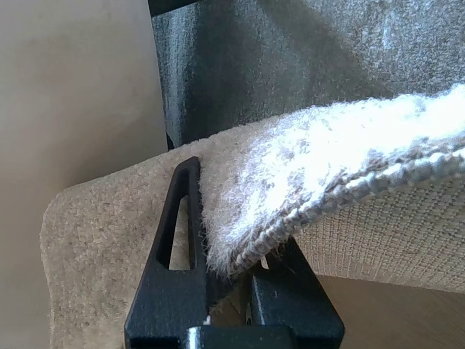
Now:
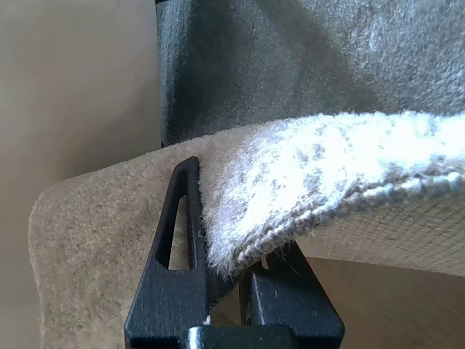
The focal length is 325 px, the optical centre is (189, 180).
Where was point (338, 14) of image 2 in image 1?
[346, 12]
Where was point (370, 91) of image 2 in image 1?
[387, 91]
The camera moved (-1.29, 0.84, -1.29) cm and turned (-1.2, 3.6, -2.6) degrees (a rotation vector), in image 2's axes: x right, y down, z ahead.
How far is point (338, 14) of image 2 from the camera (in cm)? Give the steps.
In image 1: (346, 12)
Lens distortion: small
With the camera's turn undone = (346, 12) rotated by (1.2, -3.6, 2.6) degrees = (330, 15)
Parallax in x = 330 - 338 = -8 px, too small to triangulate
Estimated depth ≈ 24.1 cm
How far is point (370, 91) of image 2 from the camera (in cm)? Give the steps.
In image 1: (387, 91)
Lens distortion: small
With the camera's turn undone = (387, 91) rotated by (1.2, -3.6, 2.6) degrees = (365, 95)
Parallax in x = 365 - 370 = -5 px, too small to triangulate
Estimated depth ≈ 23.9 cm
